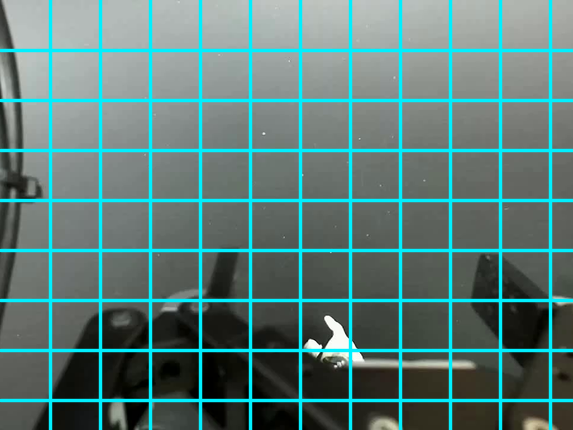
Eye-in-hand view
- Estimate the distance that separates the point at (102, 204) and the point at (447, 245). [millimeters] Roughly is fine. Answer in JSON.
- {"result_mm": 386}
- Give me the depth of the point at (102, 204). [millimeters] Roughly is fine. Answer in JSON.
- {"result_mm": 452}
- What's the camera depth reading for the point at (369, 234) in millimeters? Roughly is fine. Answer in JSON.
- {"result_mm": 497}
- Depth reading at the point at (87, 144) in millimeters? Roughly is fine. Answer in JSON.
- {"result_mm": 435}
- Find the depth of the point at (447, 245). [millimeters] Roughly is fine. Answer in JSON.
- {"result_mm": 513}
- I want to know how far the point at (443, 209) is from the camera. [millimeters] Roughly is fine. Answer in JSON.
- {"result_mm": 501}
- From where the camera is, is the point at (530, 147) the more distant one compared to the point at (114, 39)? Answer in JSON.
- {"result": true}
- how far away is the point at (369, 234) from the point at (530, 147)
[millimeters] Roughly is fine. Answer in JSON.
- {"result_mm": 203}
